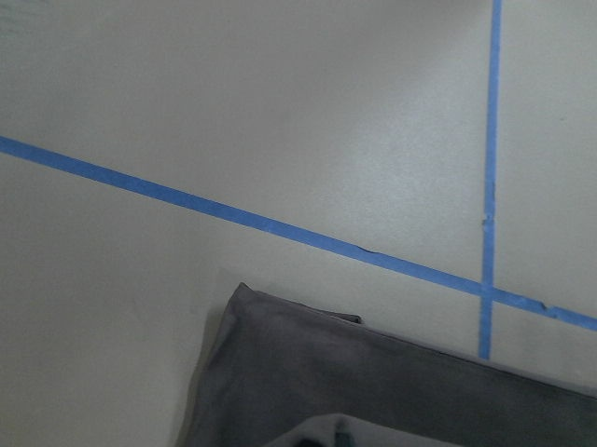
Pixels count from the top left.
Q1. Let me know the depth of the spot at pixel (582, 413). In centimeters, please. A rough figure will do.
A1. 31 centimeters.

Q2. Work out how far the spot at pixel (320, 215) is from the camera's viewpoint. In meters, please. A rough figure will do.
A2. 0.30 meters.

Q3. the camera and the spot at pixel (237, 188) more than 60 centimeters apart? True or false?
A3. False.

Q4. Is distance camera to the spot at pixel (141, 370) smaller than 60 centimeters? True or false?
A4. True.

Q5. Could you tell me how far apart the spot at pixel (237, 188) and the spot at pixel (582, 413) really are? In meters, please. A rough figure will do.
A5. 0.29 meters.

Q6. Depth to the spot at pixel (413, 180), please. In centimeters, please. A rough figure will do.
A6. 33 centimeters.

